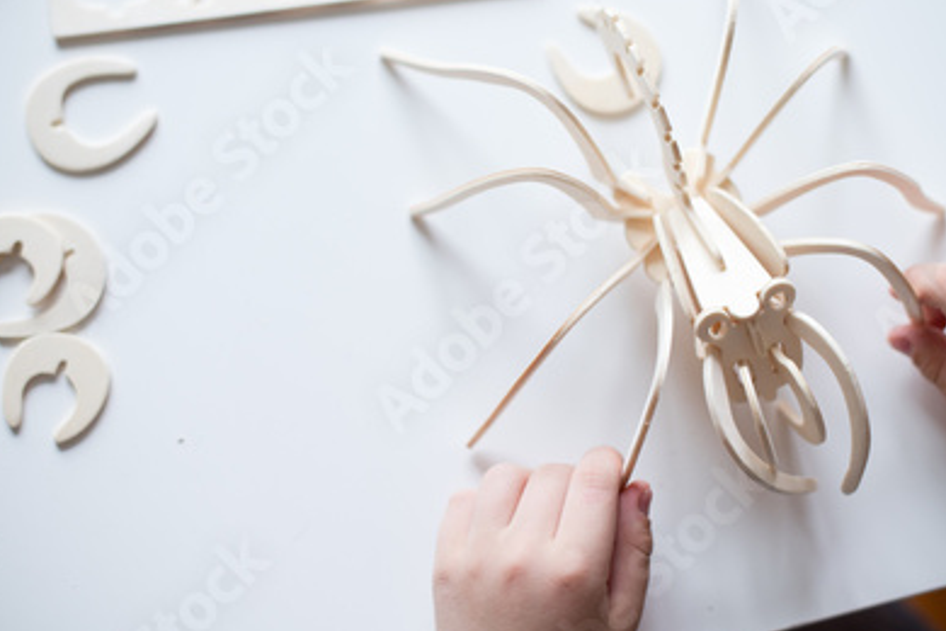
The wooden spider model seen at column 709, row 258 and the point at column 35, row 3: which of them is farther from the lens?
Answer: point at column 35, row 3
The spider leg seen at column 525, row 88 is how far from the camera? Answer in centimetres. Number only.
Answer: 38.0
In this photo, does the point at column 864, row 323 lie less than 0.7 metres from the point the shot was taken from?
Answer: yes
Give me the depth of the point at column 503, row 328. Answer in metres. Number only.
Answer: 0.400
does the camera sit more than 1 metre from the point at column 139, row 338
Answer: no
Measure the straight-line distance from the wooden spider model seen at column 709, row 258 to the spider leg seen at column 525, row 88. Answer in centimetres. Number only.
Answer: 9.0
